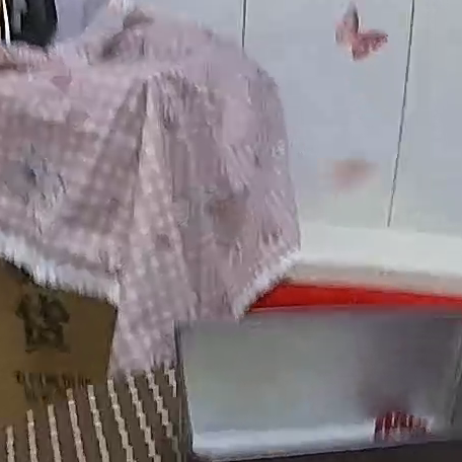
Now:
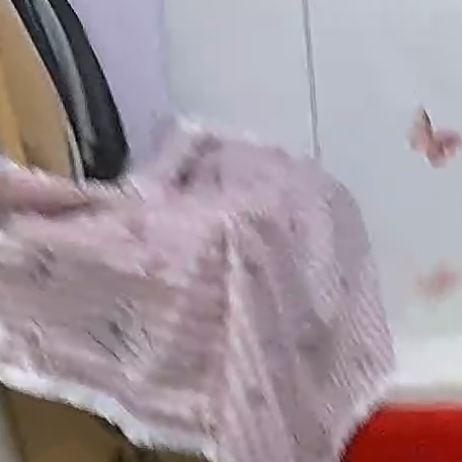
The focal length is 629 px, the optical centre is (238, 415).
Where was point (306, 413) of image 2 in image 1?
[209, 271]
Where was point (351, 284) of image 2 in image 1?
[263, 161]
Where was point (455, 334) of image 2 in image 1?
[362, 224]
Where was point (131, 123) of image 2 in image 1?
out of view
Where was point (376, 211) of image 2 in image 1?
[295, 98]
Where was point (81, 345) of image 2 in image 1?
out of view
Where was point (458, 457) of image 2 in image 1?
hidden
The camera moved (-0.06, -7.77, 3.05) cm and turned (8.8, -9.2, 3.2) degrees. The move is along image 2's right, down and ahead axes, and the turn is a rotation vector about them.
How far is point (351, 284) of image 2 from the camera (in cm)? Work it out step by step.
In image 1: (263, 161)
Lens distortion: too large to triangulate
Depth by eye: about 127.6 cm
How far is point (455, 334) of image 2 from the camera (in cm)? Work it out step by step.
In image 1: (362, 224)
Lens distortion: too large to triangulate
Depth by eye: about 153.8 cm
